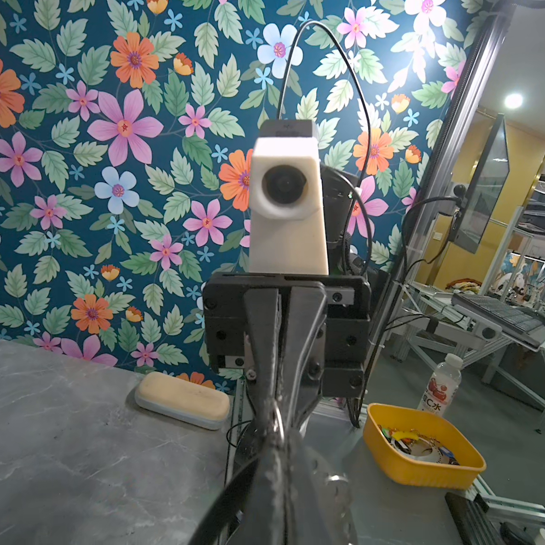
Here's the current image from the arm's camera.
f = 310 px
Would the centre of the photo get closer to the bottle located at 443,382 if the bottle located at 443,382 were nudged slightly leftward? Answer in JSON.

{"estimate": "yes"}

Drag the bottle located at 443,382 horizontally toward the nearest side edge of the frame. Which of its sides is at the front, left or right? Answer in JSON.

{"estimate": "right"}

